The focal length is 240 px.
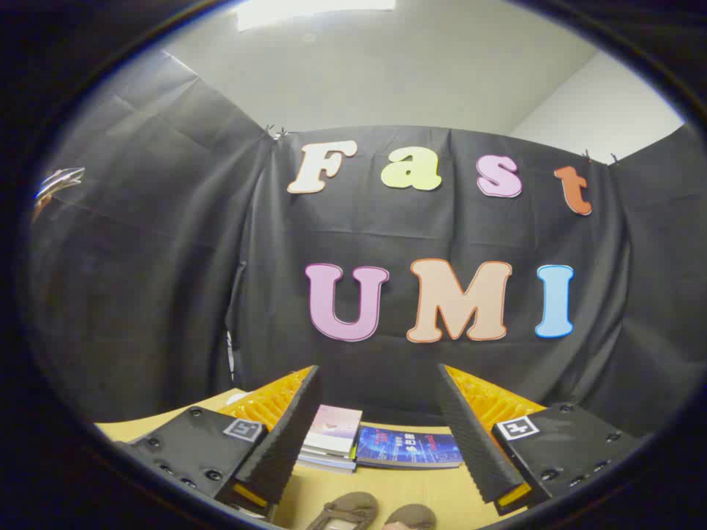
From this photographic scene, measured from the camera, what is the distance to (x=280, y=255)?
0.922 metres

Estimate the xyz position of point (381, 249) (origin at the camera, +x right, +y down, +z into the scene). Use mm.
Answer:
(96, -61, 841)

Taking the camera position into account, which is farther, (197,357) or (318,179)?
(318,179)

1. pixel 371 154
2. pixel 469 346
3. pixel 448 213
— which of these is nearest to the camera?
pixel 469 346

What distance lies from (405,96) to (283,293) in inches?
67.10

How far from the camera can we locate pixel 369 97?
1369 millimetres

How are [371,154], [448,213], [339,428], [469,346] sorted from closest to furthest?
[339,428] → [469,346] → [448,213] → [371,154]

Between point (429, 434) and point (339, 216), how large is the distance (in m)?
0.886

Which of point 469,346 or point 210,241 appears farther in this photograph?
point 210,241

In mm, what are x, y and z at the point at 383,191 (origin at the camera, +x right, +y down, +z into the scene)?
(107, -323, 883)

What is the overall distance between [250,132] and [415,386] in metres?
1.453

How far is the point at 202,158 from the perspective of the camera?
730 mm

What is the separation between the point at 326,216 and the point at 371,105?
1.300 metres

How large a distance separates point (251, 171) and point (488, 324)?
4.006 feet

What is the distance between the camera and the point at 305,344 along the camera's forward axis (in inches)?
33.18

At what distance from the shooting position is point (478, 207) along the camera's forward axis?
0.778m

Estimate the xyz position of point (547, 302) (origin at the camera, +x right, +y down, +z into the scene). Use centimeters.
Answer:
(68.3, 15.0, 64.6)

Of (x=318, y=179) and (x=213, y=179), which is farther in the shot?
(x=318, y=179)

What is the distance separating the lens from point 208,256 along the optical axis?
0.811 meters

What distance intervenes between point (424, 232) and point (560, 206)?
2.002 ft

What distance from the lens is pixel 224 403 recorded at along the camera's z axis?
2.047 ft

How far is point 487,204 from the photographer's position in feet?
2.533

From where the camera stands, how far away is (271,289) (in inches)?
35.60
